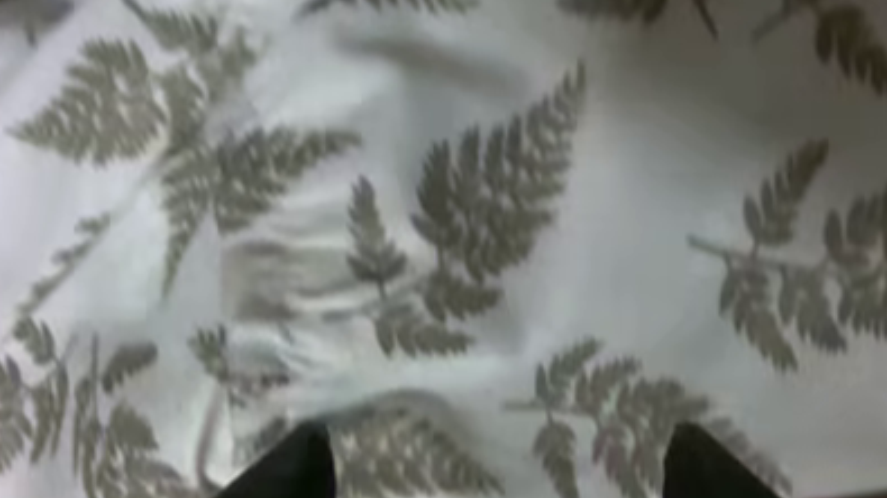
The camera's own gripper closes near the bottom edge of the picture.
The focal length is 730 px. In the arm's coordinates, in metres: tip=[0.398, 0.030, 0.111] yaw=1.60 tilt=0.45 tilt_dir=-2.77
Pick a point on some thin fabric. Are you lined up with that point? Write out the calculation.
Thin fabric: at (492, 140)
Going straight down, the gripper lands at: (559, 349)
Error right in the image ≈ -0.016 m
Error up in the image ≈ 0.054 m
Image right, in the arm's axes = (cos(yaw), sin(yaw)) = (cos(1.60), sin(1.60)) = (-0.029, 1.000)
Image up, in the arm's axes = (-sin(yaw), cos(yaw)) = (-1.000, -0.029)
Move = error right × image right + error up × image up = -0.016 × (-0.029, 1.000) + 0.054 × (-1.000, -0.029) = (-0.054, -0.018) m
New position = tip + move = (0.398, 0.030) + (-0.054, -0.018) = (0.344, 0.012) m
Distance to move = √((-0.054)² + (-0.018)²) = 0.057 m
Lined up (within 0.02 m)? 0.057 ≥ 0.02, so no
